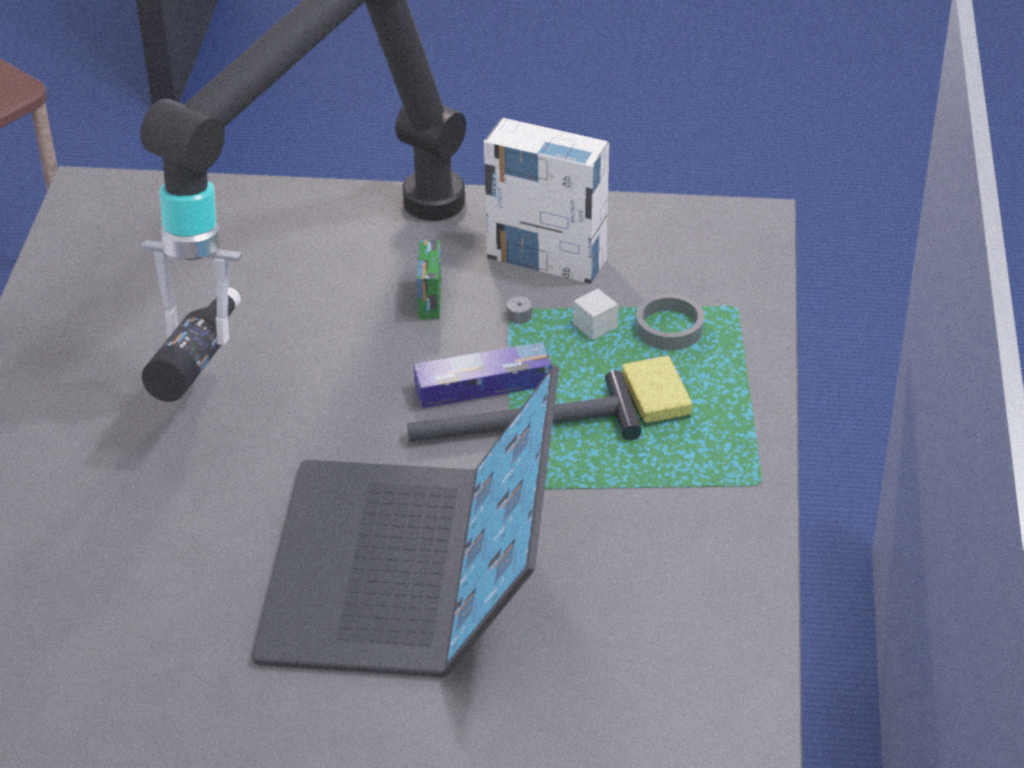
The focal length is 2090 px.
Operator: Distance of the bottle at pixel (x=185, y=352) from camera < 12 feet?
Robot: Yes
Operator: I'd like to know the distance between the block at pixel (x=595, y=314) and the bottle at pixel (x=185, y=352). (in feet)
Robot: 1.8 feet
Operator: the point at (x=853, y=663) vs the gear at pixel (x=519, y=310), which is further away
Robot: The point at (x=853, y=663)
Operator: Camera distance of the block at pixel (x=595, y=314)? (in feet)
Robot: 9.3 feet
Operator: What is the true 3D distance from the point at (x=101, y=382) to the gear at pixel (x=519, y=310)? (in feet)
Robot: 1.9 feet
